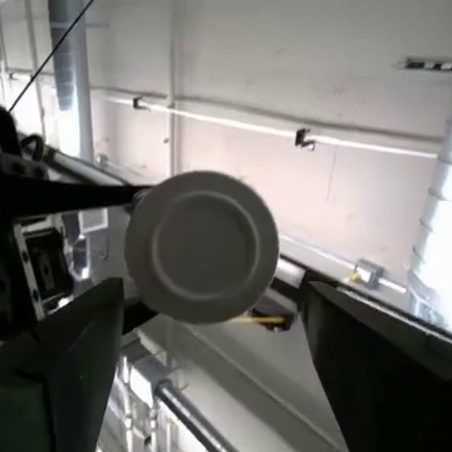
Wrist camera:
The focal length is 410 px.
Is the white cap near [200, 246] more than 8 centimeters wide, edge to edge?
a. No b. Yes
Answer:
a
